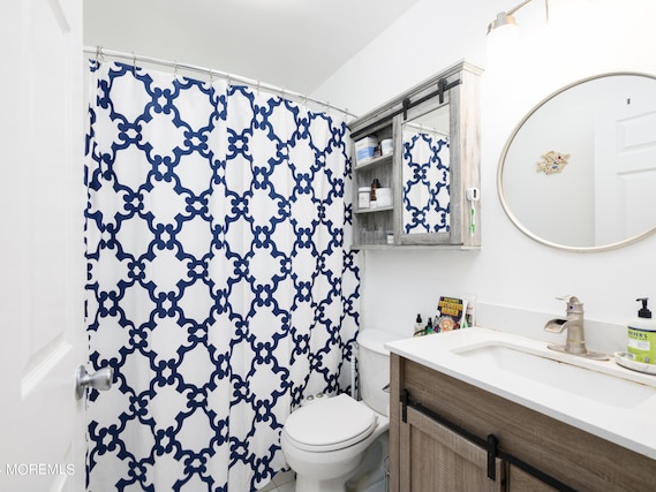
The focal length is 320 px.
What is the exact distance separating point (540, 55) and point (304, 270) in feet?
4.73

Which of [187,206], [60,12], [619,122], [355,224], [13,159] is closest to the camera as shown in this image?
[13,159]

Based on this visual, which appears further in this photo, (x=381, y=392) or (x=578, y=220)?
(x=381, y=392)

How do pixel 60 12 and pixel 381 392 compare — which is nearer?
pixel 60 12

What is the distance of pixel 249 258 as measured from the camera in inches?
65.7

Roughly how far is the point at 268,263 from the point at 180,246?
44 centimetres

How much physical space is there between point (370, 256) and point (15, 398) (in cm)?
185

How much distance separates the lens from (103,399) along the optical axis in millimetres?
1392

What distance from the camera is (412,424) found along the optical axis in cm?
107

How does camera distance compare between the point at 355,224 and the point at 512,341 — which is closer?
the point at 512,341

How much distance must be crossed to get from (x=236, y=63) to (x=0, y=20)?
221 cm

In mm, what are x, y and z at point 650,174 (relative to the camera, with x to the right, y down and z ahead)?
(991, -220, 987)

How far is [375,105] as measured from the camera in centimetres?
207

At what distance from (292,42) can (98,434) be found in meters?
2.39

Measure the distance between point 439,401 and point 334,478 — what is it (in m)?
0.77

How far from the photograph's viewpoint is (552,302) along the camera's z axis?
1.21m

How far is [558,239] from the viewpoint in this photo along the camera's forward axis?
1190mm

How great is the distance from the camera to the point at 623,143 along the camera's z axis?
104 cm

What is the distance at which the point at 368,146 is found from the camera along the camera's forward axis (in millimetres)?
1927

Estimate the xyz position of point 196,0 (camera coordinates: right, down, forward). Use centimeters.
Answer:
(-72, -134, 176)

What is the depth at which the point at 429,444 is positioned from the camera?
1.02 metres

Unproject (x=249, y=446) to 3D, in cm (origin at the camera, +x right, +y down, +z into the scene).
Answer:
(-41, 104, 166)

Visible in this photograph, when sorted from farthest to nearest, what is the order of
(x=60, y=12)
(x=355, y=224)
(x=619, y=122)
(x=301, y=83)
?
(x=301, y=83) > (x=355, y=224) > (x=619, y=122) > (x=60, y=12)
